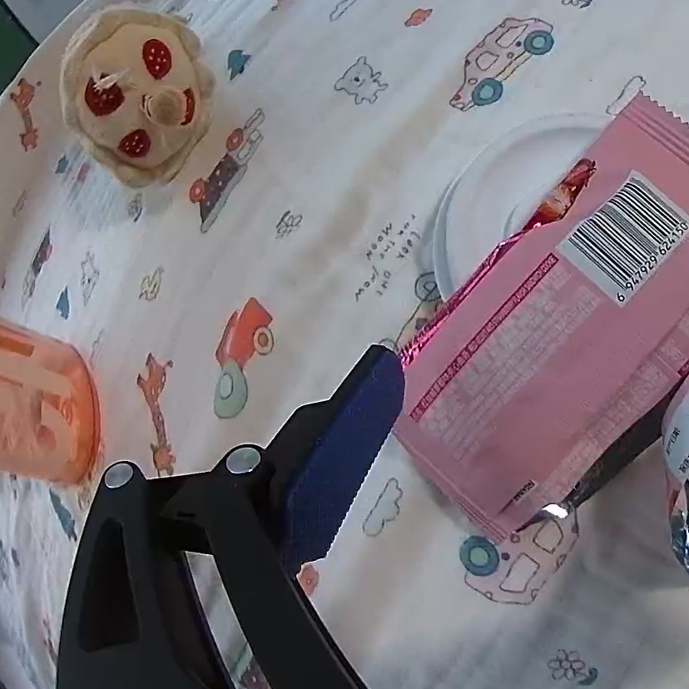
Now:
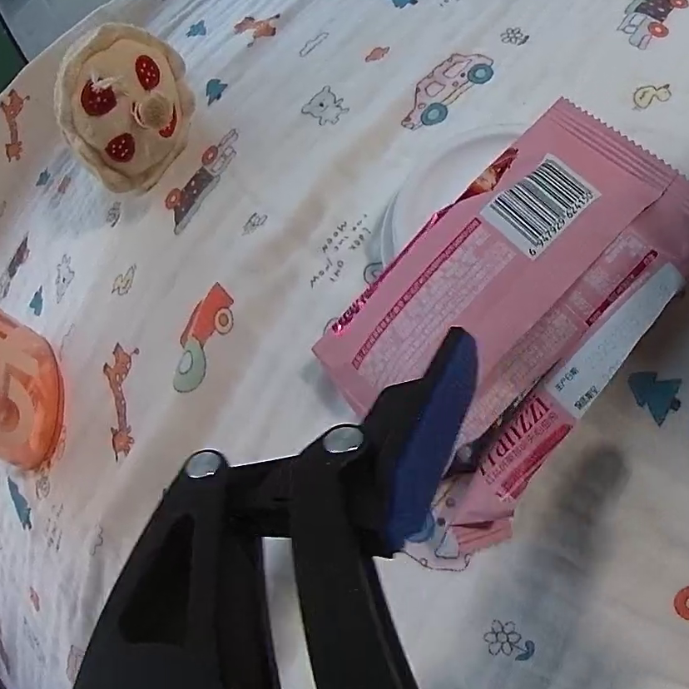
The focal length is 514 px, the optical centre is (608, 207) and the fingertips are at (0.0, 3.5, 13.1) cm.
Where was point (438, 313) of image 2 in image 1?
[513, 369]
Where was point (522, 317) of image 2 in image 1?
[610, 372]
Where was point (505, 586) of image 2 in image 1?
[571, 618]
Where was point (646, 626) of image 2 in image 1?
out of view
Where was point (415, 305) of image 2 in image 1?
[483, 358]
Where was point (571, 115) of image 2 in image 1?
[654, 116]
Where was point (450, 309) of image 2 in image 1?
[526, 364]
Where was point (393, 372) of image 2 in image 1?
[459, 432]
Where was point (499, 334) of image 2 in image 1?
[583, 391]
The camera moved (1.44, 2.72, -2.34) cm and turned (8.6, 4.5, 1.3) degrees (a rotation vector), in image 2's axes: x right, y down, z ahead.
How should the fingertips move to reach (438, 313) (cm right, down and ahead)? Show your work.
Same point in image 1: (513, 369)
Lens distortion: small
With the camera's turn undone = (513, 369) rotated by (-8.6, -4.5, -1.3) degrees = (468, 466)
Parallax in y = 466 - 313 = 153 px
Pixels from centre = 466 - 207 = 259 px
Depth = (focal length * move down - pixels from centre * move ahead) / parallax = (514 * 2.72 - 259 * (-2.34)) / 153 = (1398.08 - (-606.06)) / 153 = 2004.14 / 153 = 13.1 cm
Right of the camera ≈ -4.6 cm
Down from the camera ≈ 2.8 cm
From the fingertips = (right, down, depth) - fingertips = (-4.6, 2.8, 13.1) - (0.0, 3.5, 13.1) = (-4.6, -0.7, 0.0) cm
Is that point where the fingertips would close? maybe
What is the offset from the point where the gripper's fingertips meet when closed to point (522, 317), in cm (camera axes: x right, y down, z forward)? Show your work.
Same point in image 1: (610, 372)
Lens distortion: small
With the camera's turn undone = (610, 372) rotated by (-8.6, -4.5, -1.3) degrees = (573, 463)
Parallax in y = 463 - 317 = 146 px
Pixels from centre = 463 - 207 = 256 px
Depth = (focal length * move down - pixels from centre * move ahead) / parallax = (514 * 2.72 - 256 * (-2.34)) / 146 = (1398.08 - (-599.04)) / 146 = 1997.12 / 146 = 13.7 cm
Right of the camera = (x - centre x) * depth / focal length = (522 - 608) * 13.7 / 514 = -2.3 cm
Down from the camera = (y - centre y) * depth / focal length = (317 - 207) * 13.7 / 514 = 2.9 cm
From the fingertips = (right, down, depth) - fingertips = (-2.3, 2.9, 13.7) - (0.0, 3.5, 13.1) = (-2.3, -0.6, 0.6) cm
Is that point where the fingertips would close? maybe
